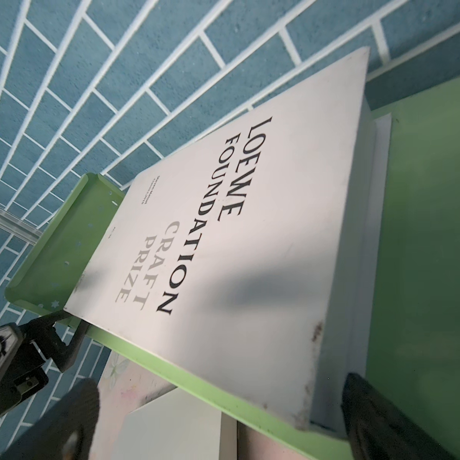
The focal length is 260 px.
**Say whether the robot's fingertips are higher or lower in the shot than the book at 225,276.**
lower

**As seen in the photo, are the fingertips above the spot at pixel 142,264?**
no

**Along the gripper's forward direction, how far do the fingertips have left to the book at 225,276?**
4.8 centimeters

